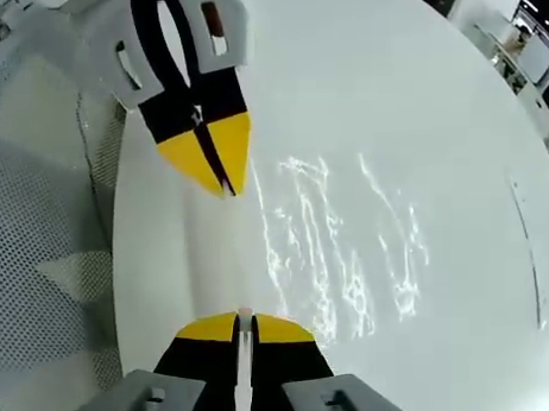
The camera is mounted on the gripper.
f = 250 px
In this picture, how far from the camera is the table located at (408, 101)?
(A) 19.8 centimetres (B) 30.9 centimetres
B
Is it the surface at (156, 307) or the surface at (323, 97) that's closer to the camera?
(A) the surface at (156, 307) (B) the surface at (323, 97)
A
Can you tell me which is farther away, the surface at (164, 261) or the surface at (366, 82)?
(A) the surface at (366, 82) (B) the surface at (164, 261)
A
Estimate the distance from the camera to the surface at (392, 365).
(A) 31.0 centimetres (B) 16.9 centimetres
B
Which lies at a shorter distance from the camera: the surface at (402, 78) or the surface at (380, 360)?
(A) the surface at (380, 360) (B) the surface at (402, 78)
A
